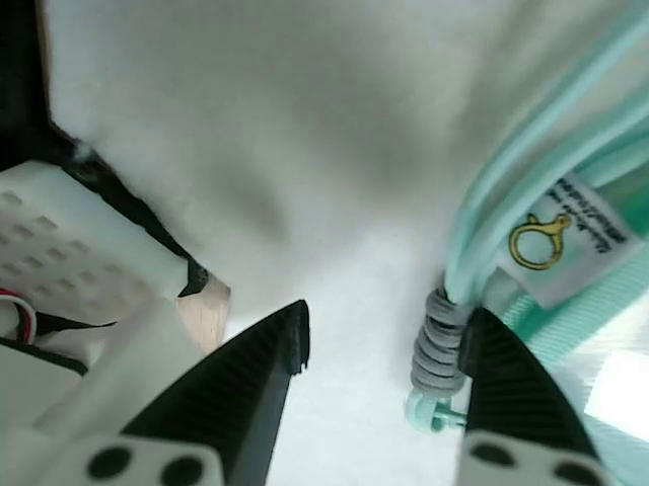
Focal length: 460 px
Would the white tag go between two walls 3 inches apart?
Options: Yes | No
Yes
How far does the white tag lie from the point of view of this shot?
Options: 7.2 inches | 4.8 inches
4.8 inches
